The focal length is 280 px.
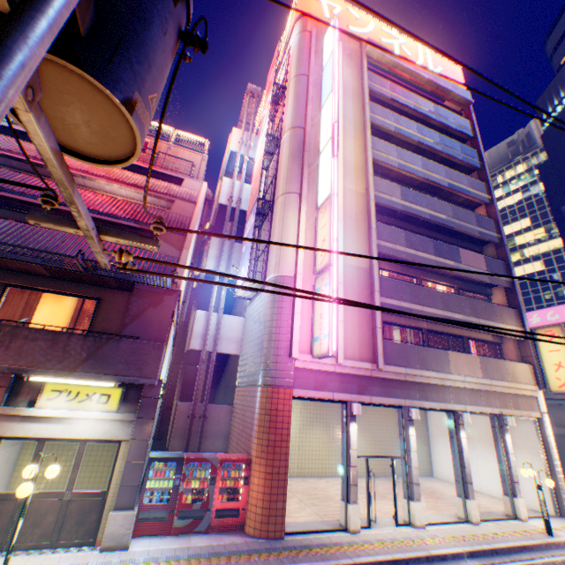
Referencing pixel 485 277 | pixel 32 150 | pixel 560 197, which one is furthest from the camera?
pixel 560 197

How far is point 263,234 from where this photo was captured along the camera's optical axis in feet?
52.4

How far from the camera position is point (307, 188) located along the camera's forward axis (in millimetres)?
14359

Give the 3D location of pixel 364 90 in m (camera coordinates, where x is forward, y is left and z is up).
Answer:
(18.64, -5.39, 12.67)

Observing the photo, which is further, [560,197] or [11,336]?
[560,197]

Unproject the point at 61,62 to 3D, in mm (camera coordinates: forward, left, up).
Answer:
(1440, 1128, 1123)

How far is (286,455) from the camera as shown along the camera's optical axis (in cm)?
982

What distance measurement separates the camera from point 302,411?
59.0ft

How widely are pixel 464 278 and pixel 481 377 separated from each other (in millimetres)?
6361

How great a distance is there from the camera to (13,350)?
753 centimetres

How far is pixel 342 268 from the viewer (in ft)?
44.1

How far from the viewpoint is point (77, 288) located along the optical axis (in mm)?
9703

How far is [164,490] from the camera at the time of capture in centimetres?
943

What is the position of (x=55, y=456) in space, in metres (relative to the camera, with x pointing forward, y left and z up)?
(10.07, 8.10, -6.22)

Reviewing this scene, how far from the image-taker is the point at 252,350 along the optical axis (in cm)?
1311

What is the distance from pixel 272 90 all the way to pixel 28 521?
866 inches

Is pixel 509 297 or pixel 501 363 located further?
pixel 509 297

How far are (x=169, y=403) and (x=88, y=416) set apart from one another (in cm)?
1217

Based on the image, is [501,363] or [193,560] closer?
[193,560]

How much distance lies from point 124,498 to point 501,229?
2391 cm

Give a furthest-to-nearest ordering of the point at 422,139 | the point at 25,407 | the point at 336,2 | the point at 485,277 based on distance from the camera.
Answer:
1. the point at 336,2
2. the point at 422,139
3. the point at 485,277
4. the point at 25,407

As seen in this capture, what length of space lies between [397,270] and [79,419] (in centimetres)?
1565

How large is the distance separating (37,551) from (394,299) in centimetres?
1462
